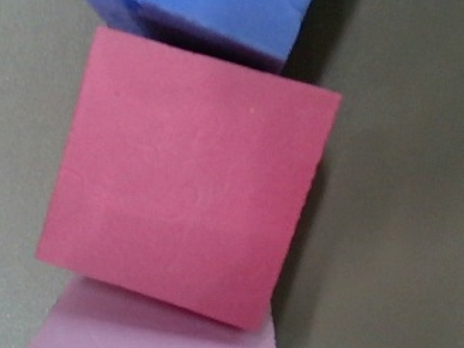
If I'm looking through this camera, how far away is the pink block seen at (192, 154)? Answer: Roughly 0.131 m.
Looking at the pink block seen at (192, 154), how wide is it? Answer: Roughly 0.058 m.
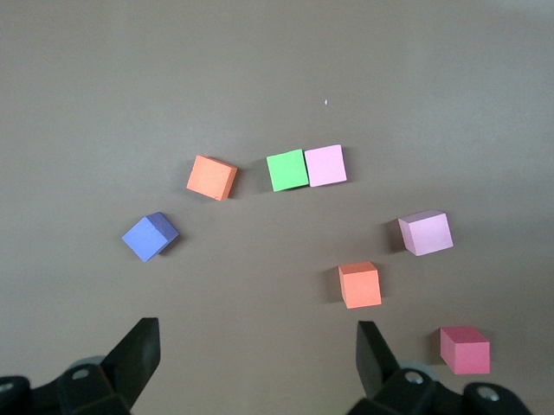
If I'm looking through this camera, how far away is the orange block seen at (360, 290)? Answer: Roughly 0.580 m.
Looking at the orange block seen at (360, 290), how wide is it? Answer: Roughly 0.064 m.
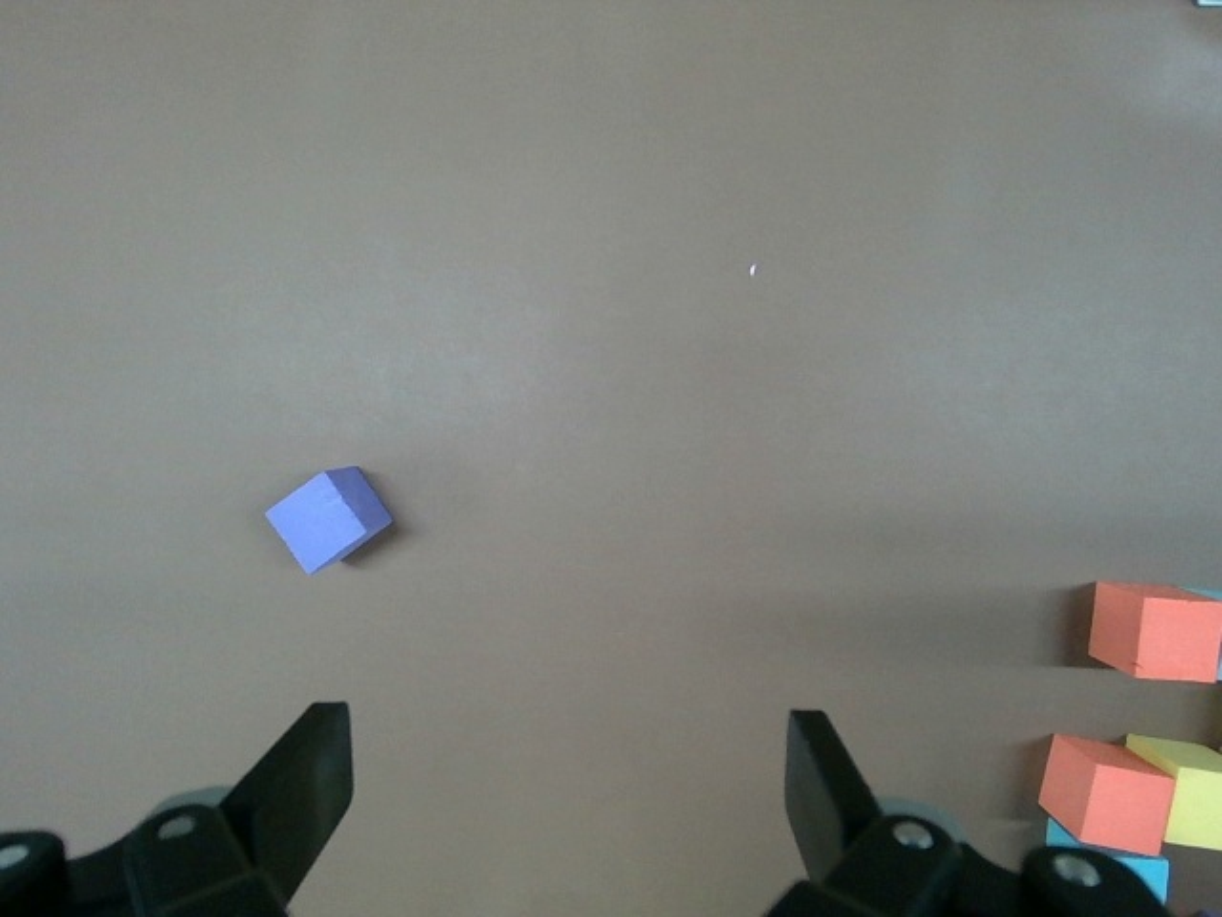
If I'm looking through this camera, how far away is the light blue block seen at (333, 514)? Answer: Roughly 0.572 m.
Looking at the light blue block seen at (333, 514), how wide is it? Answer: Roughly 0.078 m.
